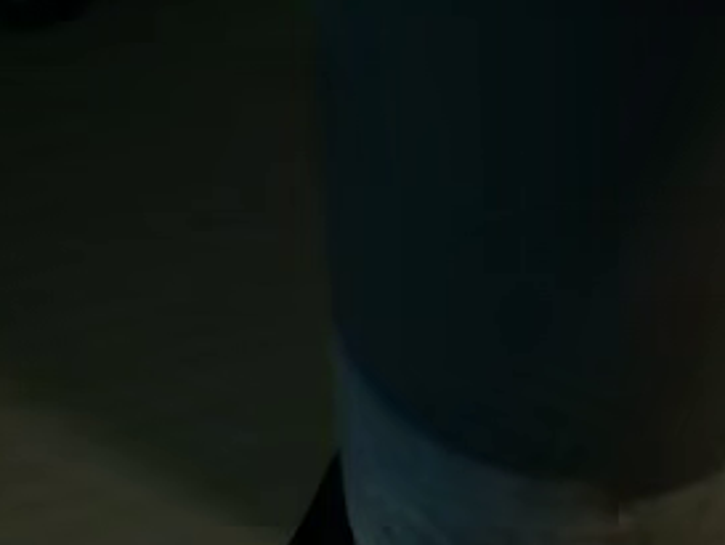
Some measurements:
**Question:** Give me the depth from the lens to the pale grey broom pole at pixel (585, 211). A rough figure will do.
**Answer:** Close to 0.05 metres.

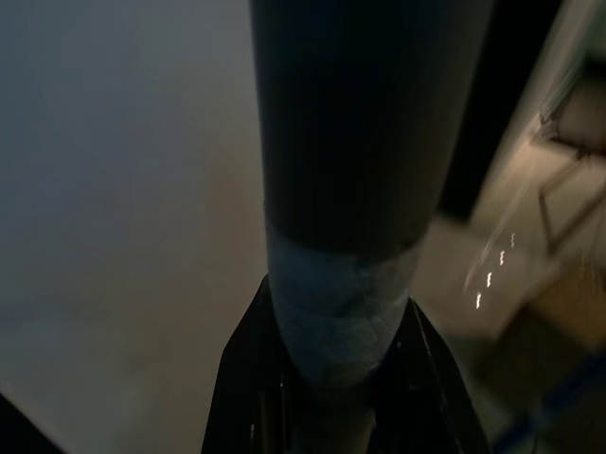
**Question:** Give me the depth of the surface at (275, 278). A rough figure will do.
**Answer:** Close to 0.06 metres.

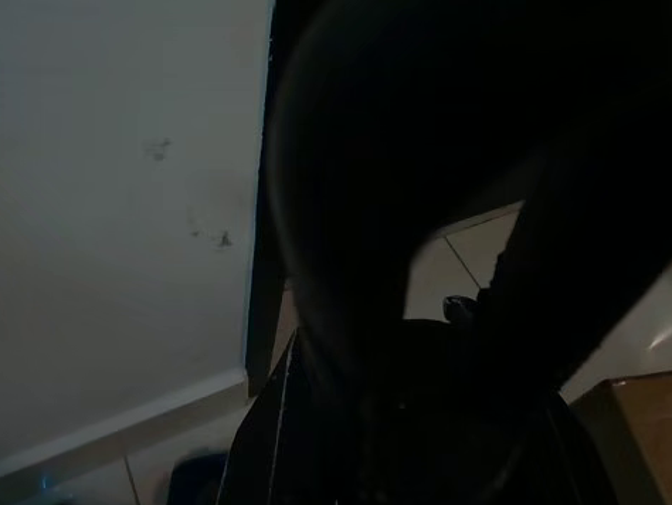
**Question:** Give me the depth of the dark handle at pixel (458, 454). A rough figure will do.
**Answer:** Close to 0.07 metres.

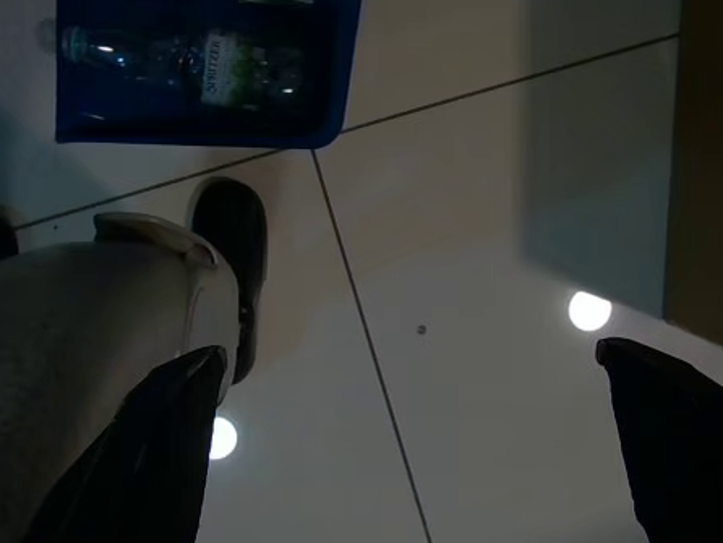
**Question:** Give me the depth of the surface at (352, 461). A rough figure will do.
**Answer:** Close to 0.67 metres.

